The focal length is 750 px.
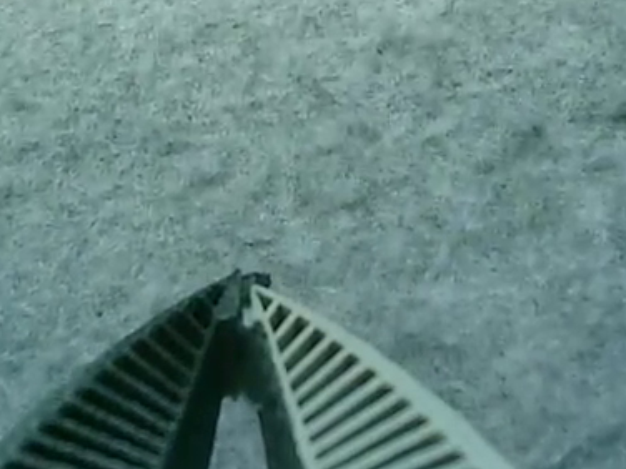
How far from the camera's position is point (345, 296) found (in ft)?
0.639

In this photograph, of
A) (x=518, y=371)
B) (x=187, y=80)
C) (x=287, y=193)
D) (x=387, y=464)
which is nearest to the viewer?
(x=387, y=464)

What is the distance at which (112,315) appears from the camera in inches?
8.00

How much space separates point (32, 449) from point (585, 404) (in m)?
0.131

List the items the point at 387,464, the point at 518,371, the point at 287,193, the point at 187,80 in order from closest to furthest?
the point at 387,464
the point at 518,371
the point at 287,193
the point at 187,80

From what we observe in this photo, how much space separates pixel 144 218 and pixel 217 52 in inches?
2.33

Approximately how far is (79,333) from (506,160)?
0.124 meters

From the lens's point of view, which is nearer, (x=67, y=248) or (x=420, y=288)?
(x=420, y=288)

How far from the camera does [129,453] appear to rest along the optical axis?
87 mm

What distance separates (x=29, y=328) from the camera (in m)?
0.206

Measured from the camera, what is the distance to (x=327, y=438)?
0.089 meters

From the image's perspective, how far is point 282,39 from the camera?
0.230 m

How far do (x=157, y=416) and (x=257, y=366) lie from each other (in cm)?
2.1

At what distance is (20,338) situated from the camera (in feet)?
0.672

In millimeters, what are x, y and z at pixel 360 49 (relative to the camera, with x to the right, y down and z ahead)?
(14, -56, 224)

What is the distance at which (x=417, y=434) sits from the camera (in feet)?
0.287

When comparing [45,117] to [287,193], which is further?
[45,117]

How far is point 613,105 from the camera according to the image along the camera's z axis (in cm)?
20.3

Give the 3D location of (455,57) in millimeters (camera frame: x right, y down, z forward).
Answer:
(42, -52, 217)

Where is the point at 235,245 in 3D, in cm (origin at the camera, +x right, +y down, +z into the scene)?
(-2.1, 0.3, 20.5)

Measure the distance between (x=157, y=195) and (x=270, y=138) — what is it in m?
0.037

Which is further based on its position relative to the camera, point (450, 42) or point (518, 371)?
point (450, 42)

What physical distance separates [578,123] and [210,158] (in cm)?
10.2
